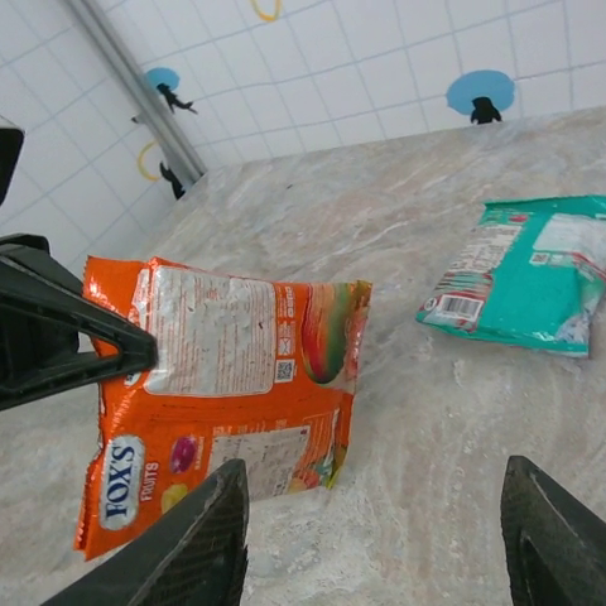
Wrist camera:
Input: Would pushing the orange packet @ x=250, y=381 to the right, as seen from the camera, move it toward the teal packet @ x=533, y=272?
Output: yes
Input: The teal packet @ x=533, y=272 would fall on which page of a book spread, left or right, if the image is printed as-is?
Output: right
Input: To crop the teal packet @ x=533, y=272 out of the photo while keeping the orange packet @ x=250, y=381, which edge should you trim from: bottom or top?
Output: top
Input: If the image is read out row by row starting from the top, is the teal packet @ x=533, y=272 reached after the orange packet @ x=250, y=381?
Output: no
